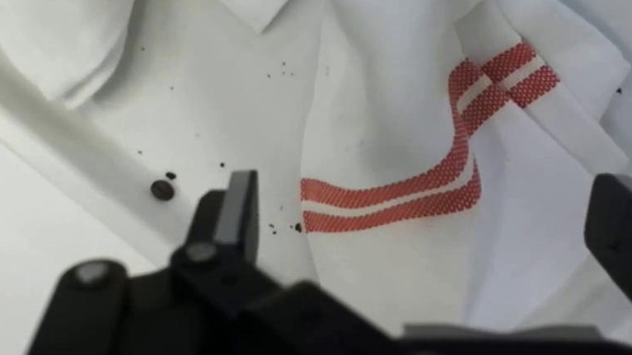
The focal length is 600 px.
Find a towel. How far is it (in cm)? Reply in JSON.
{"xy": [443, 186], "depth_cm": 21.7}
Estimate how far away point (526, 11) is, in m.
0.23
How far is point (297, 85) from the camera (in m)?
0.26
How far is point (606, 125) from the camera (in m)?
0.27
